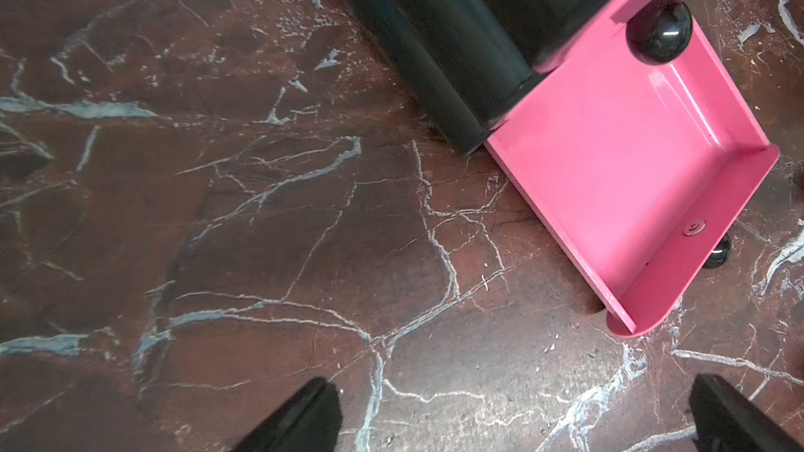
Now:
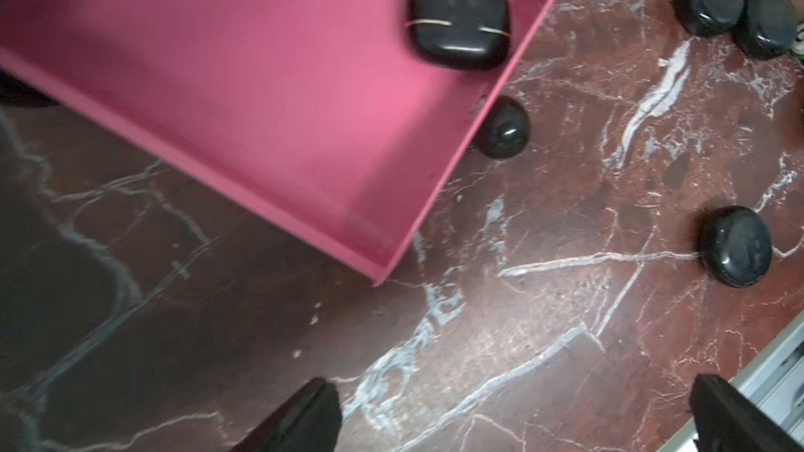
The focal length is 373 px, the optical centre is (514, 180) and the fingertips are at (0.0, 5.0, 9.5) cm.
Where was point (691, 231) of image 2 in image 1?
out of view
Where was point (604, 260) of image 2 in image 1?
[742, 365]
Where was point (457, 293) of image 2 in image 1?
[643, 358]
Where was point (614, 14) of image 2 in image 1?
[773, 178]
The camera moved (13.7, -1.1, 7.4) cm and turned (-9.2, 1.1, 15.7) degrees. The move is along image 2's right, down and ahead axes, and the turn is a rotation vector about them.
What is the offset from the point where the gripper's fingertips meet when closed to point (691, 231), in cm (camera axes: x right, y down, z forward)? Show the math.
Match in image 1: out of view, so can't triangulate
Depth by eye ≈ 24.9 cm
Right of the camera ≈ 11.9 cm
Down from the camera ≈ 3.2 cm
Offset = (right, down, depth) − fingertips = (11.9, 3.2, 24.9) − (0.0, 5.0, 9.5) = (11.9, -1.8, 15.4) cm
Between the fingers? no
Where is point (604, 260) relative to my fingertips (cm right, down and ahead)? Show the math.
Match in image 1: (742, 365)
Lens distortion: small
Without the rotation = (742, 365) rotated by (9.2, -1.1, -15.7) degrees = (752, 233)
Parallax in x = 752 − 604 = 148 px
Pixels from centre = 752 − 514 = 238 px
Depth = (focal length × move right − pixels from centre × move ahead) / parallax = (373 × 13.7 − 238 × 7.4) / 148 = (5110.1 − 1761.2) / 148 = 3348.9 / 148 = 22.6 cm
Right of the camera ≈ 5.5 cm
Down from the camera ≈ 4.6 cm
Offset = (right, down, depth) − fingertips = (5.5, 4.6, 22.6) − (0.0, 5.0, 9.5) = (5.5, -0.4, 13.1) cm
Between the fingers? no
